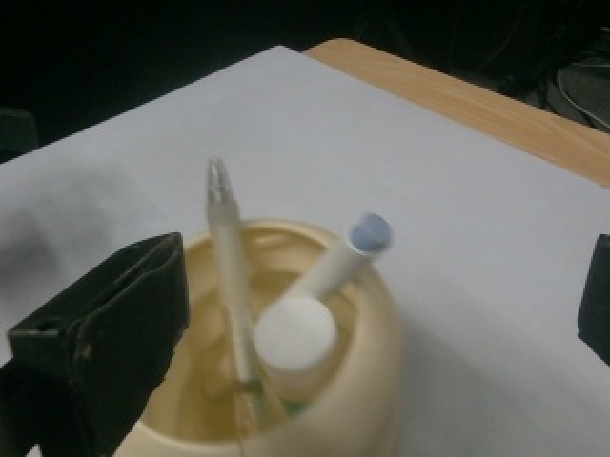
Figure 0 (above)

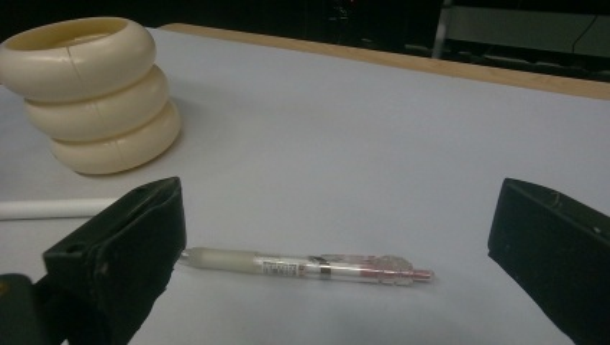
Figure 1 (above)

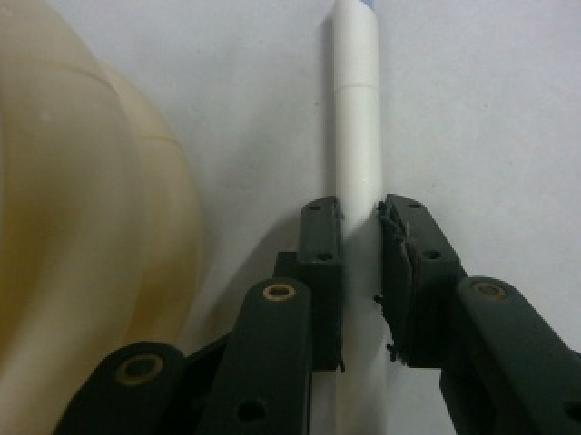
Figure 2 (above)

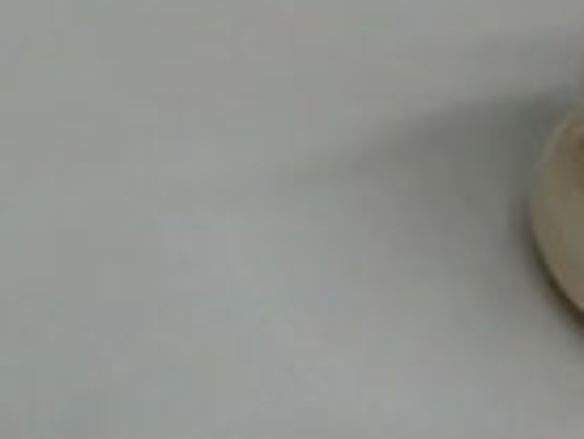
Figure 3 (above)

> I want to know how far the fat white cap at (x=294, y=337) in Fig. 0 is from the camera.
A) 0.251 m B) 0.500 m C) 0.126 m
C)
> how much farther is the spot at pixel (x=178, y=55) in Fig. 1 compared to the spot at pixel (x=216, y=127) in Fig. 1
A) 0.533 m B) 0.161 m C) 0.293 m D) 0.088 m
B)
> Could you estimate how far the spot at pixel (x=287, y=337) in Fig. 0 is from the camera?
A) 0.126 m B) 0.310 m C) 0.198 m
A)
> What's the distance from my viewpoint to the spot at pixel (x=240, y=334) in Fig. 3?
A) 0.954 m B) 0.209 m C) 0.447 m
B)
